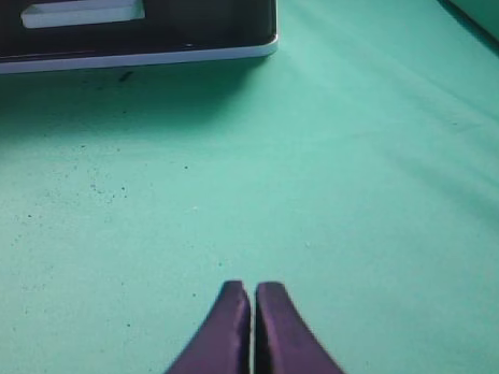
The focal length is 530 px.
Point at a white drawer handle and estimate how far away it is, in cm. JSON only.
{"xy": [108, 9], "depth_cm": 43.9}
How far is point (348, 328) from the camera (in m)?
0.261
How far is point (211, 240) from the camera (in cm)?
31.5
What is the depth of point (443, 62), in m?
0.461
